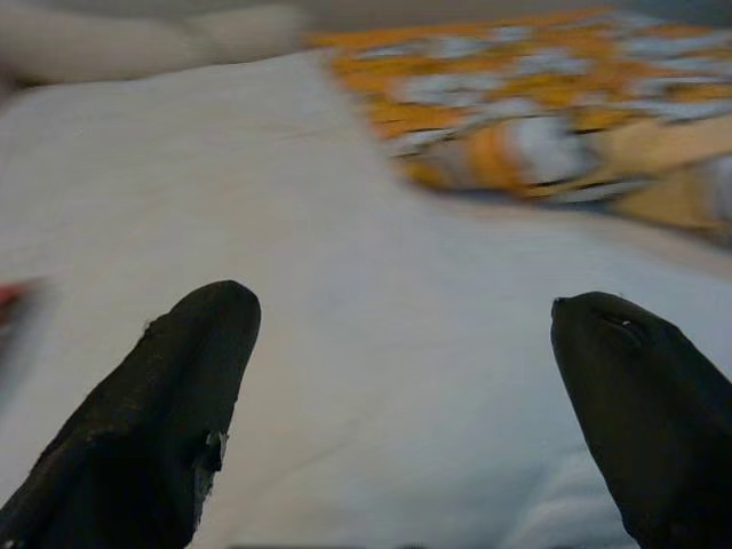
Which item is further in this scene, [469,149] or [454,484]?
[469,149]

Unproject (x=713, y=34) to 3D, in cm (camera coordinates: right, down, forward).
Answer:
(66.3, -47.9, 92.2)

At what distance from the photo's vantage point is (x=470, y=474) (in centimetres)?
28.4

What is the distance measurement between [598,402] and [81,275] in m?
0.452

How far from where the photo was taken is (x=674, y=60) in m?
0.824

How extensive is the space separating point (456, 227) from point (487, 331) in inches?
5.23

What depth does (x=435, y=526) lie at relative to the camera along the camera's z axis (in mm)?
272

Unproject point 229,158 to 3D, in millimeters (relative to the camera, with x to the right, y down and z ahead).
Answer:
(-188, -152, 595)

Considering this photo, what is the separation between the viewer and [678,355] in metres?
0.070

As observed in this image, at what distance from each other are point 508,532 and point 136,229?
0.427 m

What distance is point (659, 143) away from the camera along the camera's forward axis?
1.373 ft

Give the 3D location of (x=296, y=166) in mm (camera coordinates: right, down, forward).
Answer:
(-96, -135, 567)

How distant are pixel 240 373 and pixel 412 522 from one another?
0.224 m

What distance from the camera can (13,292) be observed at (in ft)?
1.307

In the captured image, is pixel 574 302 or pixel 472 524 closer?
pixel 574 302

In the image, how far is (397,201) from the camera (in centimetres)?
48.9

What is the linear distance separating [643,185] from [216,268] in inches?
15.95

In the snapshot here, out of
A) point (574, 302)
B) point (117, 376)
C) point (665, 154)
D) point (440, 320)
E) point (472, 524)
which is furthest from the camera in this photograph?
point (665, 154)

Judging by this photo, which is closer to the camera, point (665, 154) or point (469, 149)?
point (665, 154)

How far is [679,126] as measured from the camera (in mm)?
413

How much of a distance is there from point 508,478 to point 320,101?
2.123 ft

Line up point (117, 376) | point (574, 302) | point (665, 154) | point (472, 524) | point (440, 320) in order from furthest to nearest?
point (665, 154), point (440, 320), point (472, 524), point (574, 302), point (117, 376)

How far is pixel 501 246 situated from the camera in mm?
425
